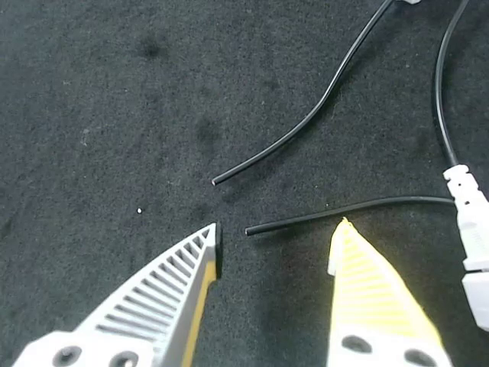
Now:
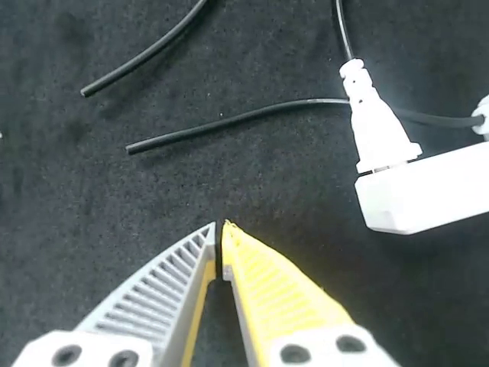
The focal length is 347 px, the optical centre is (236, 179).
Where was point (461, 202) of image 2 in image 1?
out of view
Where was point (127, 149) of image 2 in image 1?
[245, 230]
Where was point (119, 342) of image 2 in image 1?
on the gripper
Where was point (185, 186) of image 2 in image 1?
[292, 267]
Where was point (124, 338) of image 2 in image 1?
on the gripper
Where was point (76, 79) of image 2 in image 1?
[204, 168]
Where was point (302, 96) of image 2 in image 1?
[404, 193]
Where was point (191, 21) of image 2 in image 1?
[303, 126]
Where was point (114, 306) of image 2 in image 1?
on the gripper
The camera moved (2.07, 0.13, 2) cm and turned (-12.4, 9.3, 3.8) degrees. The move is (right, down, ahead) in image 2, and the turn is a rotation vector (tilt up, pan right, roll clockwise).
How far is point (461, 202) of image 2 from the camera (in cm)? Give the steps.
Match in image 1: out of view, so can't triangulate
Depth by eye: about 10.9 cm
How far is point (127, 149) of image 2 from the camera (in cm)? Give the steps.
Match in image 1: (245, 230)
Lens distortion: small
Corrected for the turn = (245, 230) rotated by (12.4, -9.3, -3.8) degrees = (189, 156)
Disparity in x = 189 - 127 = 62 px
Pixels from centre = 189 - 236 = -47 px
Depth = (focal length * move right - pixels from centre * move ahead) / disparity = (347 * 2.07 - (-47) * 2) / 62 = (718.29 - (-94)) / 62 = 812.29 / 62 = 13.1 cm
